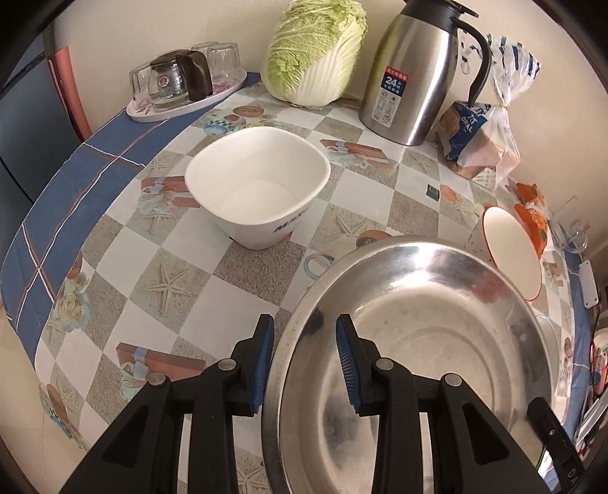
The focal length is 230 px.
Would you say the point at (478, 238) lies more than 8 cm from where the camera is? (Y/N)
Y
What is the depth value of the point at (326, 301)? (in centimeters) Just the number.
11.7
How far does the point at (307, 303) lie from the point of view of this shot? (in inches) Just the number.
4.3
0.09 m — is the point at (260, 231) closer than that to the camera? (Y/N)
N
